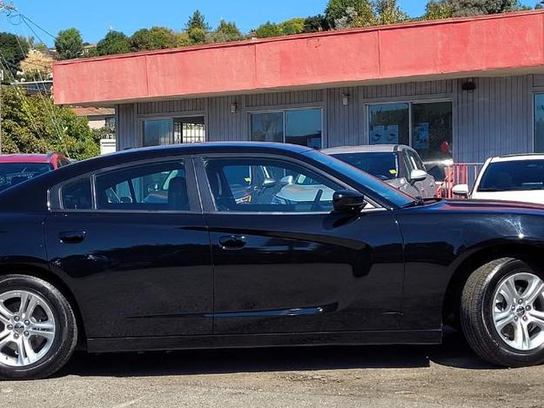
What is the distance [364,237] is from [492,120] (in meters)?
13.4

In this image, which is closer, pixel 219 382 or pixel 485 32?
pixel 219 382

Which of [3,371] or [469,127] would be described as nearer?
[3,371]

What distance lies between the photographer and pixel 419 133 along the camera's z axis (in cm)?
1945

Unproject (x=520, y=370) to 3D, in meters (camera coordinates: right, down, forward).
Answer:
(1.61, 1.08, 6.05)

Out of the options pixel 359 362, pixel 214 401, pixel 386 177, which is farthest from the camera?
pixel 386 177

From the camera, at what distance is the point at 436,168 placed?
754 inches

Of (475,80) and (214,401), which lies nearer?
(214,401)

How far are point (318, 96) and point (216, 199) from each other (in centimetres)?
1461

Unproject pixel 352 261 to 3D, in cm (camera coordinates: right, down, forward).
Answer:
(51, 37, 595)

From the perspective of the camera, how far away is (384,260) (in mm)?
5947

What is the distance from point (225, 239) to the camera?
6.01m

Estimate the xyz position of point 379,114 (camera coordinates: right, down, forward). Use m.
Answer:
(2.26, -1.89, 19.89)

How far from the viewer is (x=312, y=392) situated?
561cm

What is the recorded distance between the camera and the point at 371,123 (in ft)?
65.7

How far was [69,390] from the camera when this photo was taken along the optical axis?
5842 mm

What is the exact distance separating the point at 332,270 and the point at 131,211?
54.5 inches

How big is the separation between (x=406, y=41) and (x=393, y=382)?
1317 cm

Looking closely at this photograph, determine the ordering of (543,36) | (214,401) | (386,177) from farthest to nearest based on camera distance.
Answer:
(543,36), (386,177), (214,401)

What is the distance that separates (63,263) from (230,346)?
47.6 inches

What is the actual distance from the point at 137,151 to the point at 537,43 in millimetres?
12167

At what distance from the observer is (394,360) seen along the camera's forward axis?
6449mm

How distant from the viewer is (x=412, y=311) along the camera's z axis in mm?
5965
